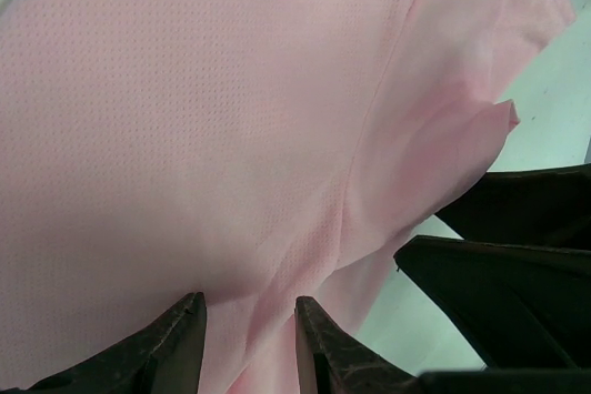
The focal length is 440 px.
The distance from the fingertips to the pink cloth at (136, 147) is 64 millimeters.
